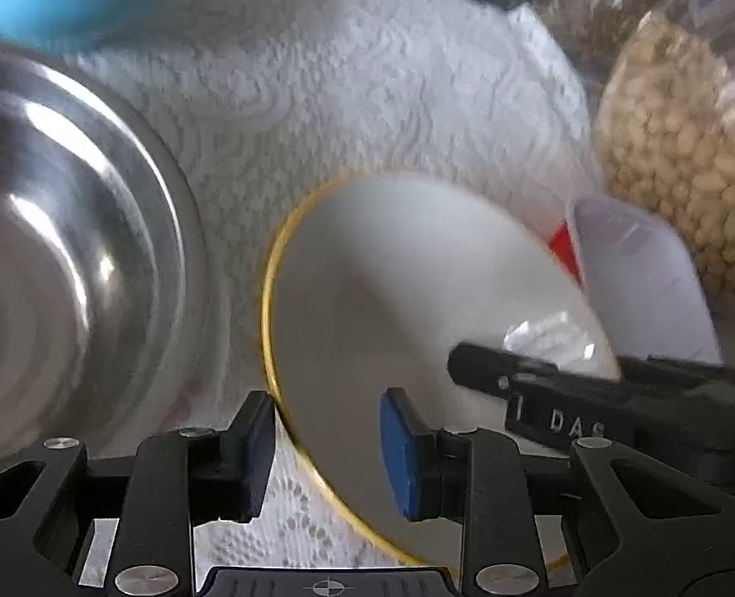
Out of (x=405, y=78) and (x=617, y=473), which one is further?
(x=405, y=78)

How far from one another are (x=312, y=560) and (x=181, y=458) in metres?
0.198

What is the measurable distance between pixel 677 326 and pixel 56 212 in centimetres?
39.5

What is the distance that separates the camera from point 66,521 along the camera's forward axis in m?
0.076

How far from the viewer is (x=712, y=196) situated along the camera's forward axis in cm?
39.3

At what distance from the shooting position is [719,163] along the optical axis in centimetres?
38.9

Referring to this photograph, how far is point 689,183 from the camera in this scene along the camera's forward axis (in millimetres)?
401

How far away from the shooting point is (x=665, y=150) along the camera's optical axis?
16.23 inches

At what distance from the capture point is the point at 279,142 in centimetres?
37.1

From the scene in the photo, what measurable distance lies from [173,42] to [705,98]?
0.382 m

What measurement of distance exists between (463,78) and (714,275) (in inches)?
10.48

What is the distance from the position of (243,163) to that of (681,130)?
12.51 inches

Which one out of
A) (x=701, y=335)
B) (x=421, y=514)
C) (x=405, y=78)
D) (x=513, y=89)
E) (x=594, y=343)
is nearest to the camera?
(x=421, y=514)

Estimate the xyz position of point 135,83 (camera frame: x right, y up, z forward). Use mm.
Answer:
(-137, 127, 330)

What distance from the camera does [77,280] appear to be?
237mm

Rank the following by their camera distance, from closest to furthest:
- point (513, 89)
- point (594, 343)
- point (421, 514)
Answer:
point (421, 514) < point (594, 343) < point (513, 89)

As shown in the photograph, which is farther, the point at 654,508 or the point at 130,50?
the point at 130,50

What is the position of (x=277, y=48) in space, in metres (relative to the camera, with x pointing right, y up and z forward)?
(-0.063, 0.176, 0.405)

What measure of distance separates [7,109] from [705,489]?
0.267m

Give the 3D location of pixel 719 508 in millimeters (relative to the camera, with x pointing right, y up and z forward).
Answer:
(50, -30, 73)

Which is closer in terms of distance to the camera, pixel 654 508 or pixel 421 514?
pixel 654 508

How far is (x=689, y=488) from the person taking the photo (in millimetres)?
79

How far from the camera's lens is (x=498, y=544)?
71mm
